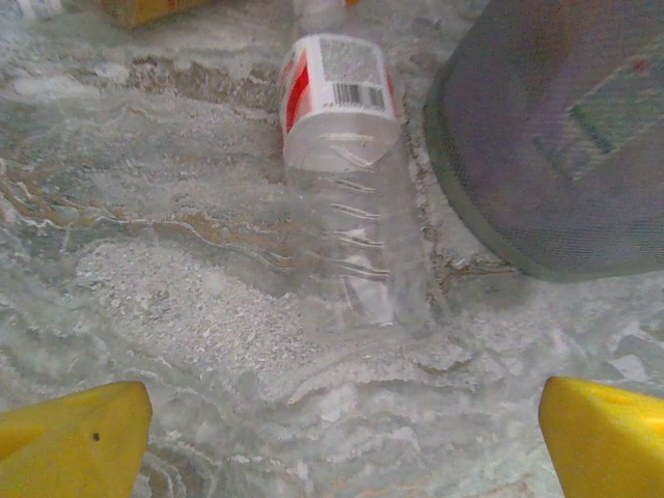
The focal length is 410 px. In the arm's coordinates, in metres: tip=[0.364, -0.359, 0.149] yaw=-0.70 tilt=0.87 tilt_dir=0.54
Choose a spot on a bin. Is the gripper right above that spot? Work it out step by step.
Bin: at (559, 135)
Where the gripper would land: (251, 403)
Error right in the image ≈ 0.129 m
Error up in the image ≈ 0.126 m
Image right, in the arm's axes = (cos(yaw), sin(yaw)) = (cos(-0.70), sin(-0.70)) = (0.765, -0.644)
Image up, in the arm's axes = (-sin(yaw), cos(yaw)) = (0.644, 0.765)
Move = error right × image right + error up × image up = 0.129 × (0.765, -0.644) + 0.126 × (0.644, 0.765) = (0.180, 0.013) m
Goal = tip + move = (0.364, -0.359) + (0.180, 0.013) = (0.544, -0.346) m
Distance to move = √(0.180² + 0.013²) = 0.180 m
Lined up (within 0.02 m)? 0.180 ≥ 0.02, so no
